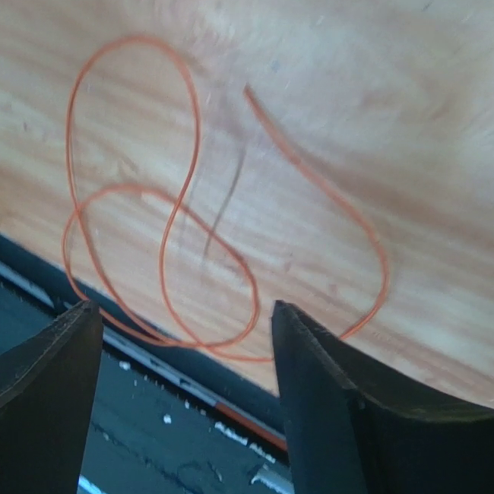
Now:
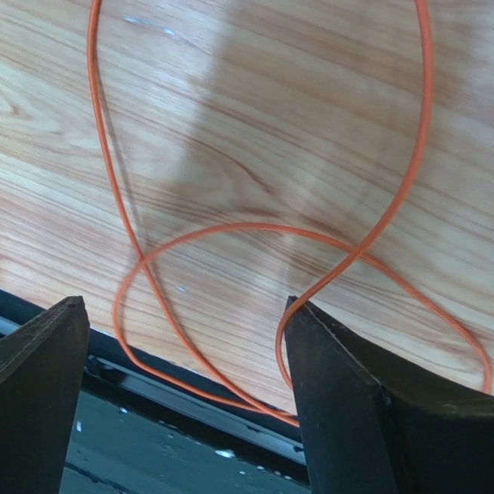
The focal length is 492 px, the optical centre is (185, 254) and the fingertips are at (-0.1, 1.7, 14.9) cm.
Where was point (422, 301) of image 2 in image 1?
[211, 235]
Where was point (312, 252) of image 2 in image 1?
[158, 206]
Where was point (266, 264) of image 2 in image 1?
[136, 213]
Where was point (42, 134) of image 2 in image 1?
[36, 140]
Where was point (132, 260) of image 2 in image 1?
[72, 213]
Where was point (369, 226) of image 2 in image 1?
[180, 187]
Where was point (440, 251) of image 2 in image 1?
[214, 202]
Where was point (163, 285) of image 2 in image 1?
[87, 230]
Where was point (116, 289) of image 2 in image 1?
[63, 234]
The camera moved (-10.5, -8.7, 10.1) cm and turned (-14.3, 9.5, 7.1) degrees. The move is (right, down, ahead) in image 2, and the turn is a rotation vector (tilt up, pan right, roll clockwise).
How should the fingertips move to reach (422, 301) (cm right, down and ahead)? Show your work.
In image 1: (211, 235)
Lens distortion: small
Corrected for the turn = (211, 235) rotated by (14.3, -9.5, -7.1) degrees = (118, 110)
Shift in x = 118 - 422 = -304 px
Pixels from centre = 118 - 185 = -67 px
Depth = (focal length * move right - pixels from centre * move ahead) / shift = (492 * (-10.5) - (-67) * 10.1) / (-304) = (-5166 - (-676.7)) / (-304) = -4489.3 / (-304) = 14.8 cm
Right of the camera = (x - centre x) * depth / focal length = (422 - 185) * 14.8 / 492 = 7.1 cm
Down from the camera = (y - centre y) * depth / focal length = (301 - 254) * 14.8 / 492 = 1.4 cm
From the fingertips = (right, down, depth) - fingertips = (7.1, 1.4, 14.8) - (-0.1, 1.7, 14.9) = (7.2, -0.3, -0.1) cm
Between the fingers? no
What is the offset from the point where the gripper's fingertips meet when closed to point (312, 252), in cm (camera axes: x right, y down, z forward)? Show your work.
In image 1: (158, 206)
Lens distortion: small
Corrected for the turn = (158, 206) rotated by (14.3, -9.5, -7.1) degrees = (56, 83)
Shift in x = 56 - 312 = -256 px
Pixels from centre = 56 - 185 = -129 px
Depth = (focal length * move right - pixels from centre * move ahead) / shift = (492 * (-10.5) - (-129) * 10.1) / (-256) = (-5166 - (-1302.9)) / (-256) = -3863.1 / (-256) = 15.1 cm
Right of the camera = (x - centre x) * depth / focal length = (312 - 185) * 15.1 / 492 = 3.9 cm
Down from the camera = (y - centre y) * depth / focal length = (252 - 254) * 15.1 / 492 = -0.1 cm
From the fingertips = (right, down, depth) - fingertips = (3.9, -0.1, 15.1) - (-0.1, 1.7, 14.9) = (4.0, -1.8, 0.2) cm
Between the fingers? maybe
